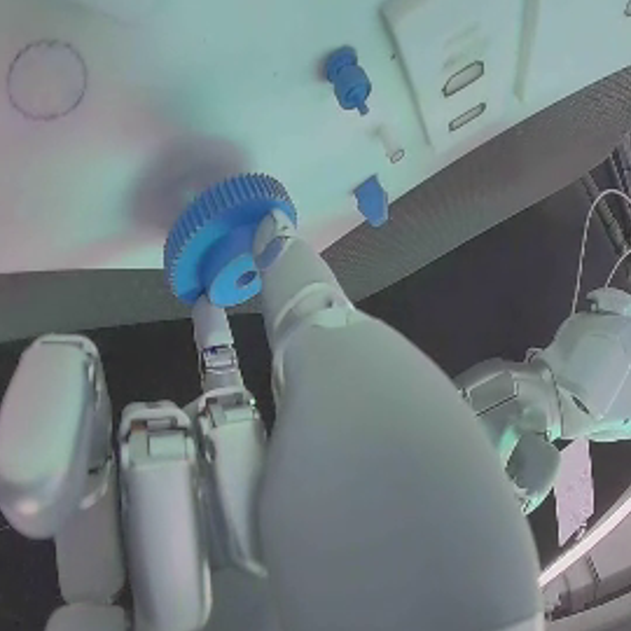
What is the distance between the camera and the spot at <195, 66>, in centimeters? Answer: 8.8 centimetres.
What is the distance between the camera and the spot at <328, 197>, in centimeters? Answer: 21.6 centimetres.
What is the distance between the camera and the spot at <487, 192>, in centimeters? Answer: 35.8 centimetres.
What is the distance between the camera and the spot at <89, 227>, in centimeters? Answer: 12.1 centimetres.
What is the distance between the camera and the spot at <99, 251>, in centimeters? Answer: 13.9 centimetres.
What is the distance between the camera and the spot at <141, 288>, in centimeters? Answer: 19.8 centimetres.
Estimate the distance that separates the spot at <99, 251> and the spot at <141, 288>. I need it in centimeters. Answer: Roughly 6.1 centimetres.
